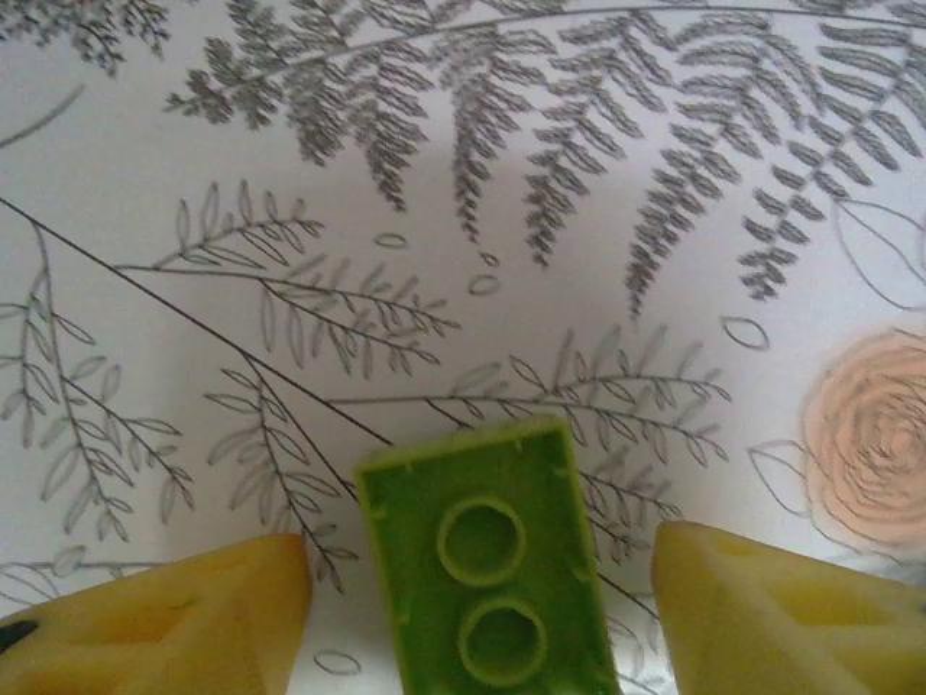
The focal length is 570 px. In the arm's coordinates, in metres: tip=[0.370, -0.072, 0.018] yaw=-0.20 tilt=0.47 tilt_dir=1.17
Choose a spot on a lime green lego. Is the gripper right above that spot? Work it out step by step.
Lime green lego: at (478, 500)
Spot straight below the gripper: (478, 554)
Gap right in the image ≈ -0.001 m
Gap up in the image ≈ 0.011 m
Image right, in the arm's axes = (cos(yaw), sin(yaw)) = (cos(-0.20), sin(-0.20)) = (0.980, -0.199)
Image up, in the arm's axes = (-sin(yaw), cos(yaw)) = (0.199, 0.980)
Move = gap right × image right + gap up × image up = -0.001 × (0.980, -0.199) + 0.011 × (0.199, 0.980) = (0.001, 0.011) m
Target = tip + move = (0.370, -0.072) + (0.001, 0.011) = (0.371, -0.061) m
Length of the move = √(0.001² + 0.011²) = 0.011 m
Lined up (within 0.02 m)? 0.011 < 0.02, so yes
